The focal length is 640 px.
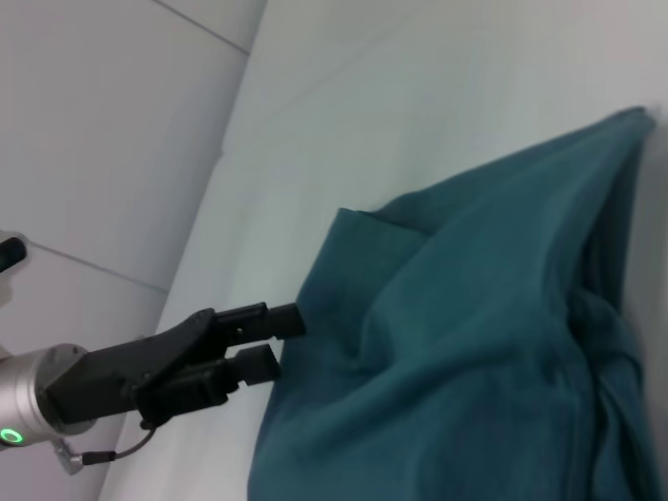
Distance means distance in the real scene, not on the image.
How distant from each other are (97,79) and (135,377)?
25.19 inches

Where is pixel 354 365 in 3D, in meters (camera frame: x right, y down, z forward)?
(0.012, 0.070, 0.388)

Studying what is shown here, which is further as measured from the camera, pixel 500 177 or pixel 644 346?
pixel 500 177

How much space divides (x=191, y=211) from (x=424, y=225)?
63.5 cm

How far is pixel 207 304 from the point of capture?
0.732 m

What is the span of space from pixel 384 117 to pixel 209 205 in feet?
1.369

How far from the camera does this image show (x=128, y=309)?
92.4cm

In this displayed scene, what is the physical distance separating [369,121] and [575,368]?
34.6 cm

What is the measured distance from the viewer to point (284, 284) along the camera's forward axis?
57.1 centimetres

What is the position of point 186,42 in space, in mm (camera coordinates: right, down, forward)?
(-223, -314, 978)

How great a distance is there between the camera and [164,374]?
0.391 meters

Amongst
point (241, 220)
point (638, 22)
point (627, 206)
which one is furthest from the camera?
point (241, 220)

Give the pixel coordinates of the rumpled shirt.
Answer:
(473, 346)

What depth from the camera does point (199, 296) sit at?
2.511 feet

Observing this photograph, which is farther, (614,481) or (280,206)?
(280,206)

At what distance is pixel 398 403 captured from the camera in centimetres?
29.5

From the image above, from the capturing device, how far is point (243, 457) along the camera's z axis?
0.510m

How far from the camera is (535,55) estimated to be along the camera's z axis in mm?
386
